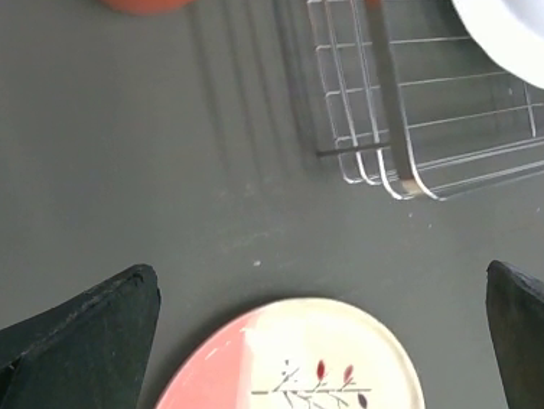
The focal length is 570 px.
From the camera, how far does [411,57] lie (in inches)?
16.64

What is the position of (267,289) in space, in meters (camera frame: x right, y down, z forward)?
(-0.002, 0.055, 0.363)

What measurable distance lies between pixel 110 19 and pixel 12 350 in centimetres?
26.9

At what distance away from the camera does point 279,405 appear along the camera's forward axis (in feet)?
1.17

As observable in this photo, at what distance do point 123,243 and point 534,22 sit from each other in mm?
310

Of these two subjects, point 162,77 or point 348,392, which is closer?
point 162,77

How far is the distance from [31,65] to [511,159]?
1.222 feet

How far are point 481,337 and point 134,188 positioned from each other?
0.30 m

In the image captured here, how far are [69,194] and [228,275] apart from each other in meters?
0.10

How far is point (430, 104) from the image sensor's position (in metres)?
0.43

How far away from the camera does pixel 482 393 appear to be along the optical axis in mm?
447

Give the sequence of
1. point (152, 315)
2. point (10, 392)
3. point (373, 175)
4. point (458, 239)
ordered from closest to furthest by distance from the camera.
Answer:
point (10, 392), point (152, 315), point (373, 175), point (458, 239)

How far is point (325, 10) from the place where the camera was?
0.39 m

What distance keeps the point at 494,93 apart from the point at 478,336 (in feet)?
0.66

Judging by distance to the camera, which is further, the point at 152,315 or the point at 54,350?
the point at 152,315

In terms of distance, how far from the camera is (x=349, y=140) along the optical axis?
0.40 meters

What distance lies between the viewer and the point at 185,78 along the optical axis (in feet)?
1.12

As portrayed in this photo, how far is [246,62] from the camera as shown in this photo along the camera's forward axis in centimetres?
36.1

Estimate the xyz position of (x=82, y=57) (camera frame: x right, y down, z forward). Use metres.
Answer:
(-0.103, -0.081, 0.317)

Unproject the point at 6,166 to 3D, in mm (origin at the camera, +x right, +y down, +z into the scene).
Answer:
(-135, -19, 298)

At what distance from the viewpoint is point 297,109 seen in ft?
1.24

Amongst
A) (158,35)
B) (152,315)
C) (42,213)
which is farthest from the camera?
(158,35)

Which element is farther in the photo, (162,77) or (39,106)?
(162,77)
